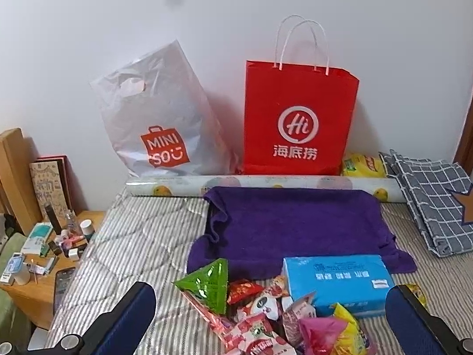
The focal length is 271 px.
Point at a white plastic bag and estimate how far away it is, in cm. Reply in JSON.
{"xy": [160, 119], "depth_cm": 47.7}
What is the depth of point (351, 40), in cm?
55.1
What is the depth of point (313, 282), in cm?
34.6
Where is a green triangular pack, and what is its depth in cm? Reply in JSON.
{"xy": [207, 285], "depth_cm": 33.8}
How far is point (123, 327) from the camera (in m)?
0.08
